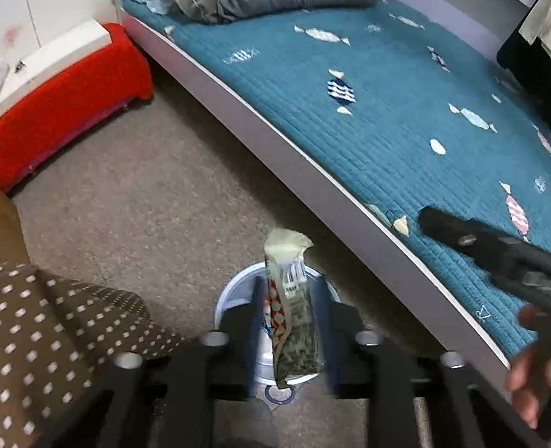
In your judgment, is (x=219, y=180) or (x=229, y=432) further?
(x=219, y=180)

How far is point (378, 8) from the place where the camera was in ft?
2.92

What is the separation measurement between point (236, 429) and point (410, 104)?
94.1 cm

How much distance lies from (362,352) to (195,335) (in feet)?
2.40

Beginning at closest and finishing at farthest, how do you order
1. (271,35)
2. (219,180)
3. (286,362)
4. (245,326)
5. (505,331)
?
(245,326)
(286,362)
(505,331)
(271,35)
(219,180)

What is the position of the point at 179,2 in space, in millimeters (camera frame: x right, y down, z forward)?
(-272, -601, 560)

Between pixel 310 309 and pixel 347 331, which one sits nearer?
pixel 347 331

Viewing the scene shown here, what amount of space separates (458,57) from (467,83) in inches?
9.07

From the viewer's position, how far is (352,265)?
83.4 cm

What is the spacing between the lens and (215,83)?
1.939ft

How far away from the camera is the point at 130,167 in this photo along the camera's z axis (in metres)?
0.91

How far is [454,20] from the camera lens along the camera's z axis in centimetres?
87.3

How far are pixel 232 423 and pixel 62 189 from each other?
0.98 metres

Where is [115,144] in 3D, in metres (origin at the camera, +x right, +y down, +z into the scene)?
(-0.634, -0.304, 0.950)

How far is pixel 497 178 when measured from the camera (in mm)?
507

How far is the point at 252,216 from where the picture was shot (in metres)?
0.88

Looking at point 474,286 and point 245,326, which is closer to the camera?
point 245,326

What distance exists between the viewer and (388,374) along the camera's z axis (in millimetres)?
62

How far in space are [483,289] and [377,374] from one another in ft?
1.55

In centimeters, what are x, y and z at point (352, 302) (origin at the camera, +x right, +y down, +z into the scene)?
(22.5, 23.4, 78.7)

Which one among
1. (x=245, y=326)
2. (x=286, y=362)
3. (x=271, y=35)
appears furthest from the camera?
(x=271, y=35)

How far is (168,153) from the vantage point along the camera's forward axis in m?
0.95

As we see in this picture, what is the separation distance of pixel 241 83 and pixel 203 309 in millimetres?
586
